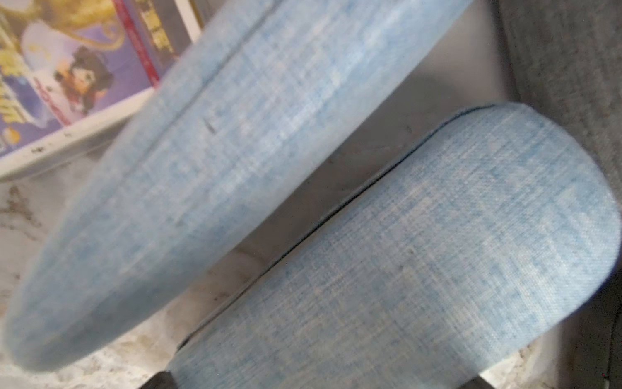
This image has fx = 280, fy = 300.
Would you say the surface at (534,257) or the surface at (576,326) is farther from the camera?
surface at (576,326)
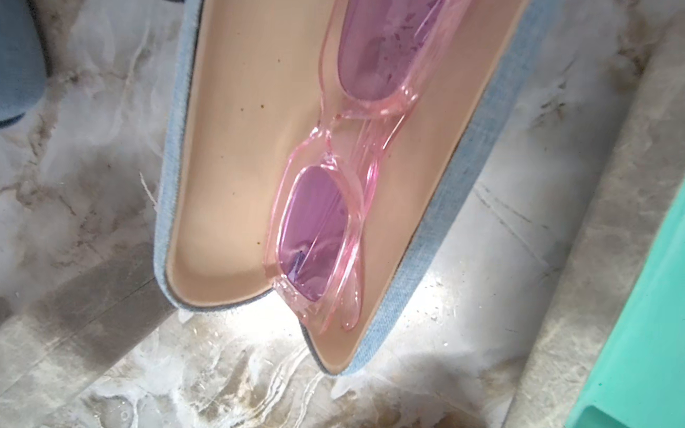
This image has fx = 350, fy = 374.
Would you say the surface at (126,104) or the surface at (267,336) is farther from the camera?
surface at (267,336)
